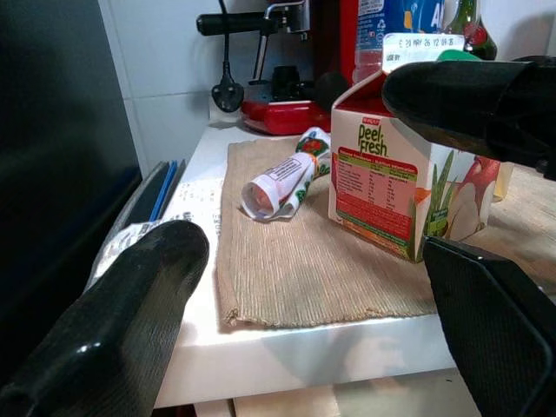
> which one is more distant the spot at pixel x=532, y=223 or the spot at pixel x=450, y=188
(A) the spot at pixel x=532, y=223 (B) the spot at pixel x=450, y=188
(A)
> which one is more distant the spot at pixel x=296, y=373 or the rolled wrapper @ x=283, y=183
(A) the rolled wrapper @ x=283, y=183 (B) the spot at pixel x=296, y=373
(A)
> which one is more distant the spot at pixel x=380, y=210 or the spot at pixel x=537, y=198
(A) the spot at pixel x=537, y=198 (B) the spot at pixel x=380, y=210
(A)
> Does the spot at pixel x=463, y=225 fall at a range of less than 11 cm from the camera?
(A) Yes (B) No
(B)
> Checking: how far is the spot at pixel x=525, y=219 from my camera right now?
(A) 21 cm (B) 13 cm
(A)
